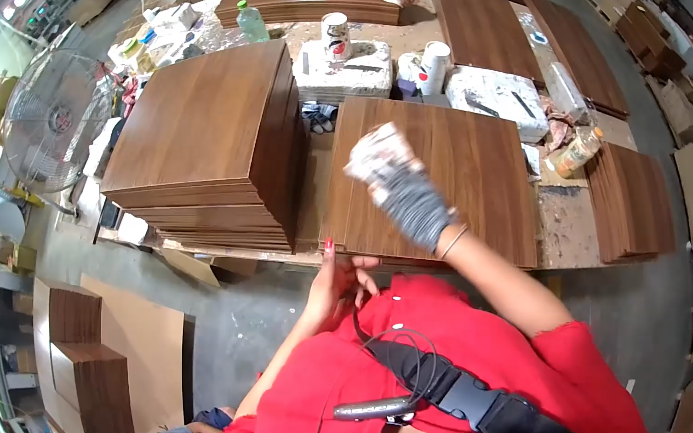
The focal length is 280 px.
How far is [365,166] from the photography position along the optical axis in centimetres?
45.5

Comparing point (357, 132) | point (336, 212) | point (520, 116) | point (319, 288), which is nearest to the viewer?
point (319, 288)

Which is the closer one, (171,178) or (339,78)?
(171,178)

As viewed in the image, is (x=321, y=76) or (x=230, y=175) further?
(x=321, y=76)

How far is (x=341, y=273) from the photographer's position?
0.426 m

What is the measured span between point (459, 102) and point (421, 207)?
1.488 feet

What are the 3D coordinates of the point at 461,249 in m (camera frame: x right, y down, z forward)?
(0.156, 0.044, 0.361)

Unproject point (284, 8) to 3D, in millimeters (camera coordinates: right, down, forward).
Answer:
(-258, -834, 891)

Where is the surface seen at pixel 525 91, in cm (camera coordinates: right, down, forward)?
(52.7, -37.3, 65.5)

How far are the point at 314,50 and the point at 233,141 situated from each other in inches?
20.40

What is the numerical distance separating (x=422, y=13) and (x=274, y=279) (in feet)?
4.721

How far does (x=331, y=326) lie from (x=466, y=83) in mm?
691

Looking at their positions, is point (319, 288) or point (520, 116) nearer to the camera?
point (319, 288)

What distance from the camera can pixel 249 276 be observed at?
56.77 inches

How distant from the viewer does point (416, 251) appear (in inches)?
16.73

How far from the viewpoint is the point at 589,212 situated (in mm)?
634

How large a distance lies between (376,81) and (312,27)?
456 mm

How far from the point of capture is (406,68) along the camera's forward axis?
0.760 meters

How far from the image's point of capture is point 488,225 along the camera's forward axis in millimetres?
432

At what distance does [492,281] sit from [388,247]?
16.5 centimetres

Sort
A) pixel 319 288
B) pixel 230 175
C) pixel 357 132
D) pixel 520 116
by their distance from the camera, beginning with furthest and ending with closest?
pixel 520 116 → pixel 357 132 → pixel 319 288 → pixel 230 175

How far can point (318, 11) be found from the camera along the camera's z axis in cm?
86.6

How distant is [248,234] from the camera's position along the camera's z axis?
53.6 cm
